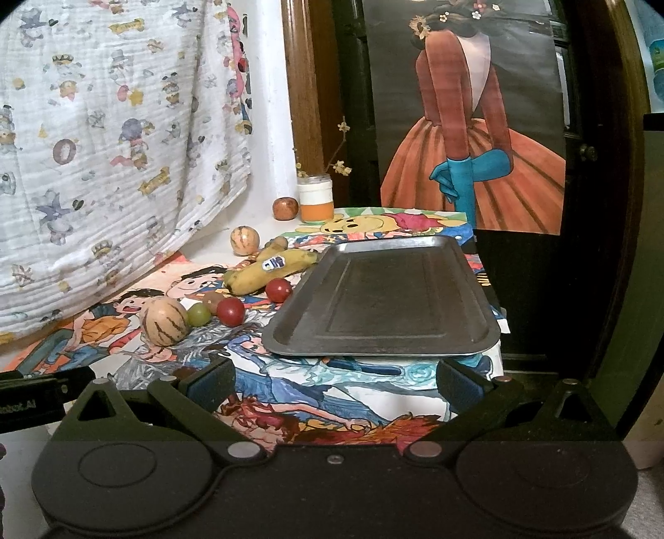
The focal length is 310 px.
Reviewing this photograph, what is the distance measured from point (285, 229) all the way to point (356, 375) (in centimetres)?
49.8

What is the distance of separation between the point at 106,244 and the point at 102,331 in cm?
12.4

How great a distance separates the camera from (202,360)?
239 mm

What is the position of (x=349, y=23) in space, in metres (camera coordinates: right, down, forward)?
(0.043, -0.817, 0.707)

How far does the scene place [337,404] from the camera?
19.8cm

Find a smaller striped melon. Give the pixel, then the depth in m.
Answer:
[245,240], 0.501 m

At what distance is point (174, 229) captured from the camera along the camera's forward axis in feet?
1.543

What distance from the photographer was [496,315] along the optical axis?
26.8 cm

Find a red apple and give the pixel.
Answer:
[286,208]

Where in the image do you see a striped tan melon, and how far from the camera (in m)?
(164, 321), 0.256 m

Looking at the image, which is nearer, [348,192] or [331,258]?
[331,258]

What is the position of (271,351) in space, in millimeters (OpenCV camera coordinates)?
(-51, 52, 241)

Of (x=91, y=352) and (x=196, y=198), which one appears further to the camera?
(x=196, y=198)

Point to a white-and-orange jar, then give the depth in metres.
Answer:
(316,197), 0.672 metres

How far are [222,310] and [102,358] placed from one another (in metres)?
0.145

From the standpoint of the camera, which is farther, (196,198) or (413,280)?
(196,198)

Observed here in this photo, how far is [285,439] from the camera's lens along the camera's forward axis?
0.563 ft

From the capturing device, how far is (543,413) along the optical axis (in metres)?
0.060

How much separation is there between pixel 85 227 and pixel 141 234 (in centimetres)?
10.0

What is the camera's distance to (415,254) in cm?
43.5

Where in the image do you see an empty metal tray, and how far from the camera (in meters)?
[386,299], 0.328 meters

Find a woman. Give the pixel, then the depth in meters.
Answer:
(468,137), 0.759 meters

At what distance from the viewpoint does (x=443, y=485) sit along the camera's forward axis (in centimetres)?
4.4
